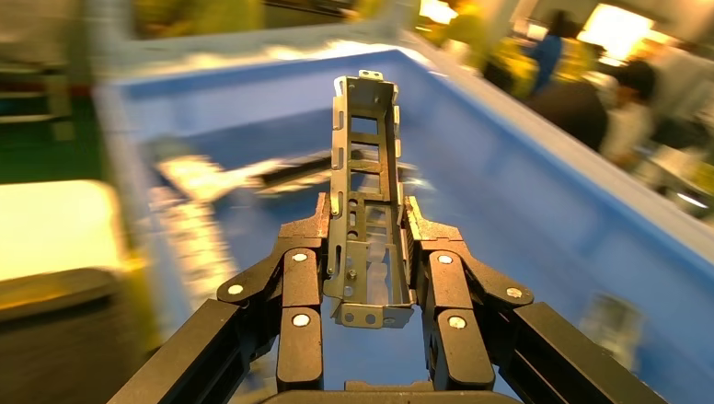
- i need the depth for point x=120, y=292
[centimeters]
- around 54.5 cm
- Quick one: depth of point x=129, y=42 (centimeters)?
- around 52.8 cm
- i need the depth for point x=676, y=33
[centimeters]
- around 312.7 cm
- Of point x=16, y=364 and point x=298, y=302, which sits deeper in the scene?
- point x=16, y=364
